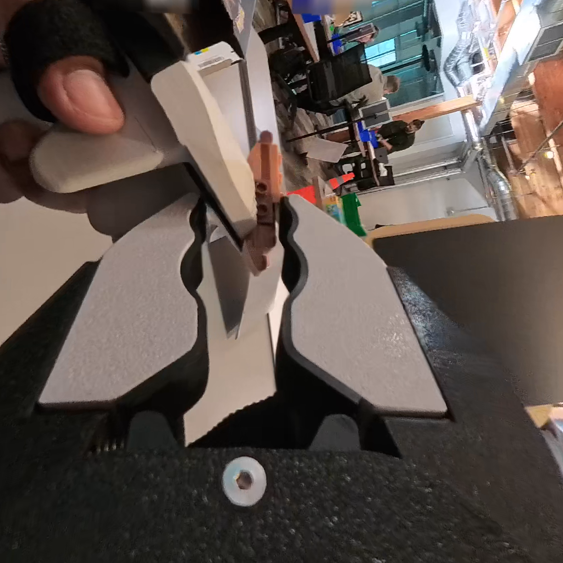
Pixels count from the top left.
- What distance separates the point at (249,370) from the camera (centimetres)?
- 50.6 centimetres
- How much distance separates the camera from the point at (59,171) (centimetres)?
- 10.2 centimetres
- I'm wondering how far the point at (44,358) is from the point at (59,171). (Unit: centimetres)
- 6.3 centimetres
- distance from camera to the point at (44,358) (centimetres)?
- 6.8 centimetres
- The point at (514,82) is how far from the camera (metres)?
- 4.706 metres
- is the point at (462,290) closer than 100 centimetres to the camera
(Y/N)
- Y
